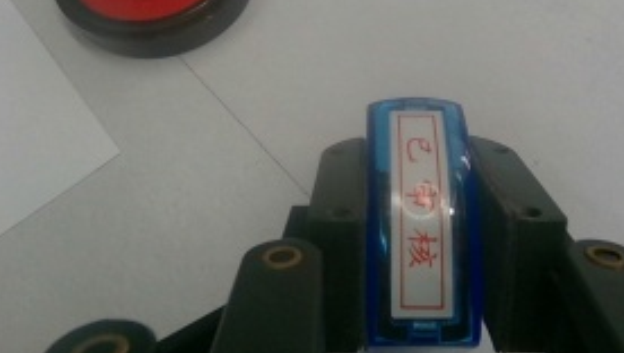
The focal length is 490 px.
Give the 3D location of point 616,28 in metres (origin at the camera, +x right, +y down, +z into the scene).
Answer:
(0.110, -0.053, 0.163)

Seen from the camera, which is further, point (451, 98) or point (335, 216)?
point (451, 98)

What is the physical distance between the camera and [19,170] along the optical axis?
0.545 feet

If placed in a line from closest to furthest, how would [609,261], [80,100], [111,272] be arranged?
[609,261] < [111,272] < [80,100]

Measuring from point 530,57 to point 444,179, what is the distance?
0.100 m

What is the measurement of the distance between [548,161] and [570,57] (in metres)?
0.042

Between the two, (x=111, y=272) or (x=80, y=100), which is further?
(x=80, y=100)

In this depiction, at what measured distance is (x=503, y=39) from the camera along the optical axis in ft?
0.543

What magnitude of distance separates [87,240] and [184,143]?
4.0 centimetres

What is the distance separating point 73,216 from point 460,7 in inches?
5.76

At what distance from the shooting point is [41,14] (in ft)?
0.616

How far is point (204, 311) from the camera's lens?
0.144 meters

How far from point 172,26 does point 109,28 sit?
0.82 inches

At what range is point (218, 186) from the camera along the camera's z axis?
0.157m

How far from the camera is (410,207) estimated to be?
0.087 m

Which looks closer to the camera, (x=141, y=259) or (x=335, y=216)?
(x=335, y=216)

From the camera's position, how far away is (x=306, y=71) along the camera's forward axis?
0.169 meters

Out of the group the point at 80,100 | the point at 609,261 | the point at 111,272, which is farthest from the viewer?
the point at 80,100

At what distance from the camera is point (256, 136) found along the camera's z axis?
0.162 meters

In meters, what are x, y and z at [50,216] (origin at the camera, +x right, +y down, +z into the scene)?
(-0.078, 0.012, 0.159)

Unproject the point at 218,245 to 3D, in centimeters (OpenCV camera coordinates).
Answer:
(-2.7, 2.0, 15.0)

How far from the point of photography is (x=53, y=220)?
0.522ft
